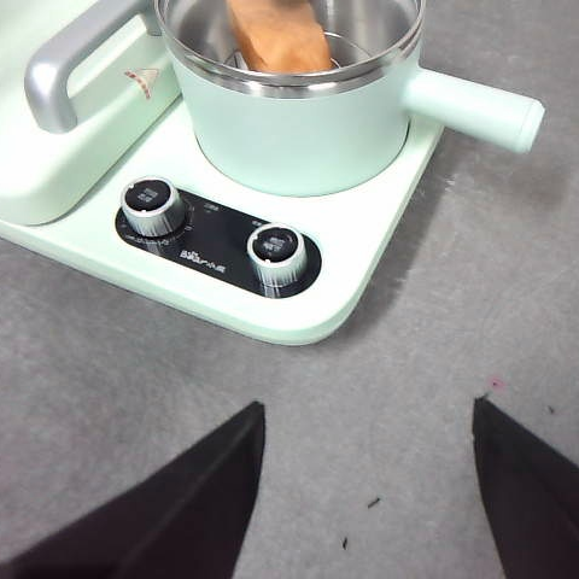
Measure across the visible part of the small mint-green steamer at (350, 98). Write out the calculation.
Real size ≈ 20.5 cm
Edges: (185, 98), (530, 98)
Apparent size = 530 − 185 = 345 px
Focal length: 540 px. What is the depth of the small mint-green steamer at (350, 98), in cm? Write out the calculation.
Distance from the camera = focal length × real size / apparent size = 540 × 20.5 / 345 = 32.1 cm
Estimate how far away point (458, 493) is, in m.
0.316
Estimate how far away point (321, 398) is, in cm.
34.4
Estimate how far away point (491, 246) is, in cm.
41.4
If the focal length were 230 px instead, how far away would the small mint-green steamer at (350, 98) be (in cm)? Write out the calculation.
Distance from the camera = focal length × real size / apparent size = 230 × 20.5 / 345 = 13.7 cm
